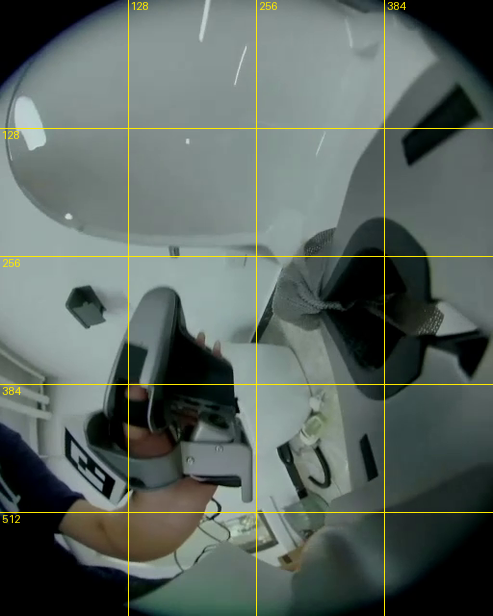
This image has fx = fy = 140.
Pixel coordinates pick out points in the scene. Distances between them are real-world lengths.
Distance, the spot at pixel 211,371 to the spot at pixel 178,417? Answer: 2.0 inches
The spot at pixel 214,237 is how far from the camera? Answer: 7.0 inches
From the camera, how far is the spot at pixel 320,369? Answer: 27.2 inches
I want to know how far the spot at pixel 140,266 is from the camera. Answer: 20.2 inches
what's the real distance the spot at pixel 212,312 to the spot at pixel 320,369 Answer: 27.0 inches
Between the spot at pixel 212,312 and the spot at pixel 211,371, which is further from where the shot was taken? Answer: the spot at pixel 212,312
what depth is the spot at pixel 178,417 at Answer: 4.0 inches
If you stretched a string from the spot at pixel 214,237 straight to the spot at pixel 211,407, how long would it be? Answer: 7.6 inches
